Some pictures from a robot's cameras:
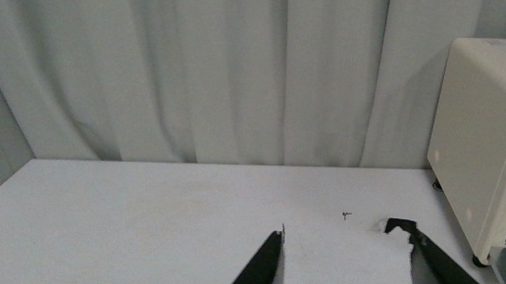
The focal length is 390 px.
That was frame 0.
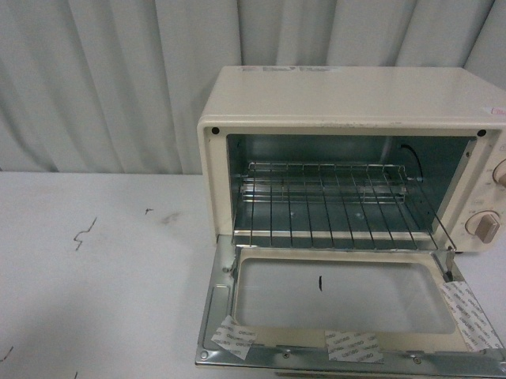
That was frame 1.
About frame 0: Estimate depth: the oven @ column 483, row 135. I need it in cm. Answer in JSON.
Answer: {"estimate_cm": 40.4}
